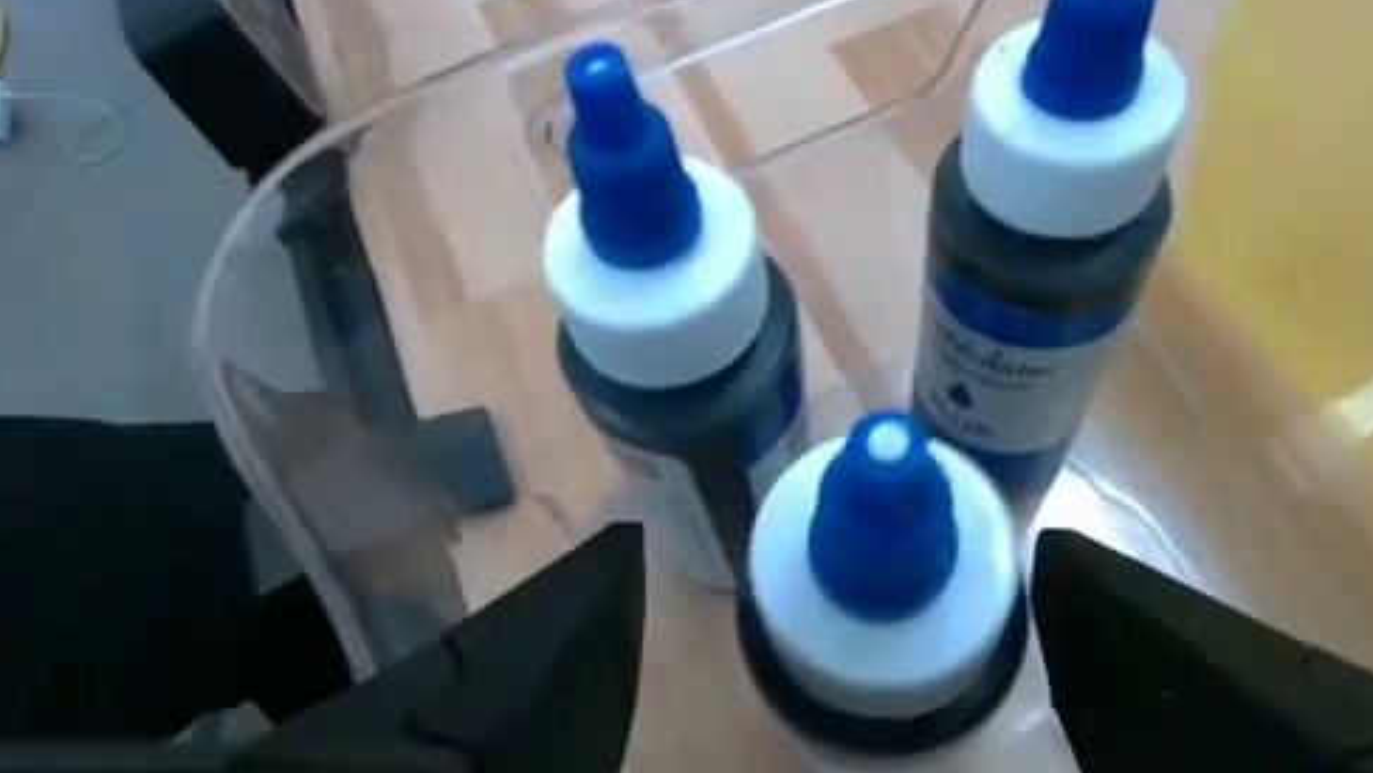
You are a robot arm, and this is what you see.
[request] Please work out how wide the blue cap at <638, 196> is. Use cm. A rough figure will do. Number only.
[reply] 1
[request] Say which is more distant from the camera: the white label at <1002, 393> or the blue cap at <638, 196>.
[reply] white label
